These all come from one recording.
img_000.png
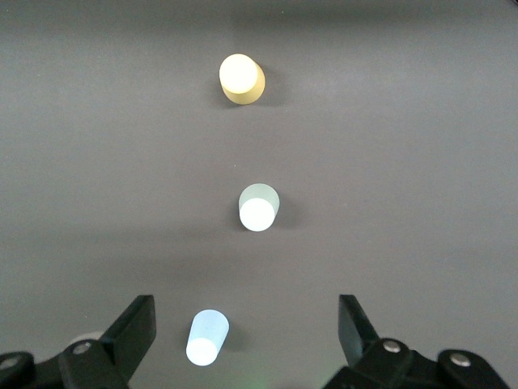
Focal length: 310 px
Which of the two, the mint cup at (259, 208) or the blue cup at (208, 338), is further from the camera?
the blue cup
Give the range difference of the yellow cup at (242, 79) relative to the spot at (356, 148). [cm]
-9.9 cm
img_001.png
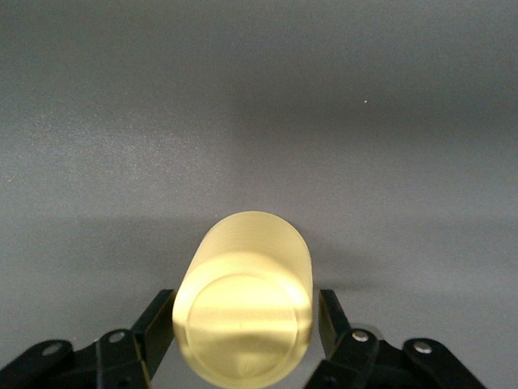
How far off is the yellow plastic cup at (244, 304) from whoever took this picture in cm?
12.0 cm
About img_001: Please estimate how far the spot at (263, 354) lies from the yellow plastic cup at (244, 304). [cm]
2.2 cm
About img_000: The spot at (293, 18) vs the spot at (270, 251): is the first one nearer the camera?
yes
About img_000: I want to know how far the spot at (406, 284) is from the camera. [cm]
61.7 cm
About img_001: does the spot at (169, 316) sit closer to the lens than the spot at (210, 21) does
yes
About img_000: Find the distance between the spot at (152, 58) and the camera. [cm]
54.4 cm
